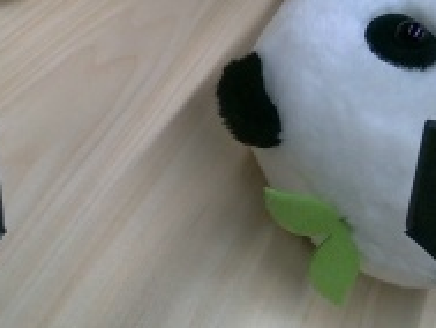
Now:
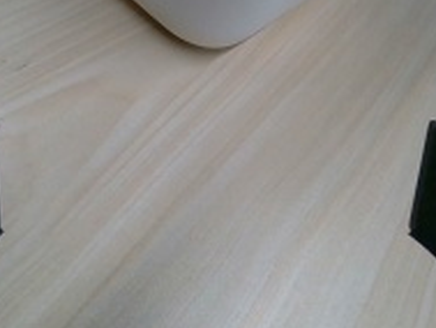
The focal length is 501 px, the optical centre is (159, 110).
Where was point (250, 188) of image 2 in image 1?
[165, 228]
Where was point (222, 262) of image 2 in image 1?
[135, 319]
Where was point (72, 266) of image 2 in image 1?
out of view
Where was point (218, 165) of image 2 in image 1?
[128, 210]
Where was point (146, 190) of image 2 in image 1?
[49, 258]
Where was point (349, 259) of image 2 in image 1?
[277, 285]
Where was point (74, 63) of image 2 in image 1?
out of view
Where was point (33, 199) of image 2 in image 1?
out of view
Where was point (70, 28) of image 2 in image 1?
out of view
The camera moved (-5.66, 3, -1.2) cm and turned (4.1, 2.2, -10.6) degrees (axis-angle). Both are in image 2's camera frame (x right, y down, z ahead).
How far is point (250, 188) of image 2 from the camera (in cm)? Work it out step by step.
Same point in image 1: (165, 228)
Lens distortion: small
Without the rotation = (165, 228) rotated by (-4.1, -2.2, 10.6) degrees = (120, 264)
Disparity in x = 120 - 250 = -130 px
Pixels from centre = 120 - 159 = -39 px
Depth = (focal length · move right - pixels from centre · move ahead) / disparity = (501 · (-5.66) - (-39) · (-1.2)) / (-130) = (-2835.66 - 46.8) / (-130) = -2882.46 / (-130) = 22.2 cm
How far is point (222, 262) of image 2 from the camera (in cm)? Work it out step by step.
Same point in image 1: (135, 319)
Lens distortion: small
Without the rotation = (135, 319) rotated by (-4.1, -2.2, 10.6) degrees = (72, 353)
Disparity in x = 72 - 222 = -150 px
Pixels from centre = 72 - 159 = -87 px
Depth = (focal length · move right - pixels from centre · move ahead) / disparity = (501 · (-5.66) - (-87) · (-1.2)) / (-150) = (-2835.66 - 104.4) / (-150) = -2940.06 / (-150) = 19.6 cm
